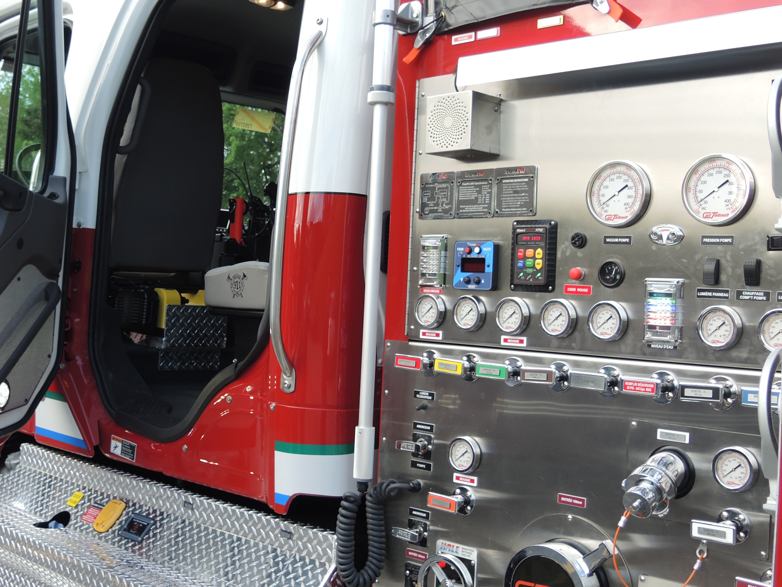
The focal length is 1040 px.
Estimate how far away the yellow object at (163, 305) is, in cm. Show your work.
Endpoints: (161, 287), (162, 328)
Real size ~ 14.7 cm
Size in the image = sqrt((162 - 161)**2 + (328 - 287)**2) = 41 px
Distance from the camera = focal length * real size / size in the image = 1040 * 14.7 / 41 = 372.9 cm
